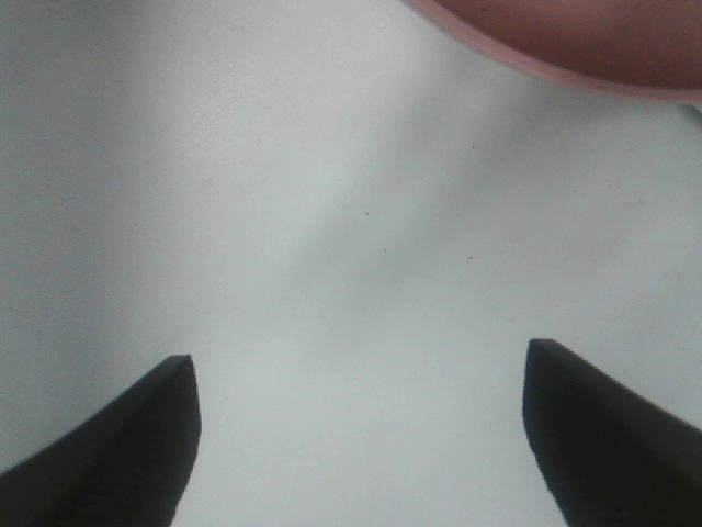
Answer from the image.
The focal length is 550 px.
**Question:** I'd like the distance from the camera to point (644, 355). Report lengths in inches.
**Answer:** 9.1 inches or so.

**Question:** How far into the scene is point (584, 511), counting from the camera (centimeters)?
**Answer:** Its depth is about 9.5 centimeters.

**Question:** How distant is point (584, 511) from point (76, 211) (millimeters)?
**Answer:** Somewhere around 200 millimeters.

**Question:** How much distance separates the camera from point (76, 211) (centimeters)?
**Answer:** Looks like 21.7 centimeters.

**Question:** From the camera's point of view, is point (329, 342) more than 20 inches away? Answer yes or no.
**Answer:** no

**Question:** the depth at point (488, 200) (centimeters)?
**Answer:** I'd estimate 21.5 centimeters.

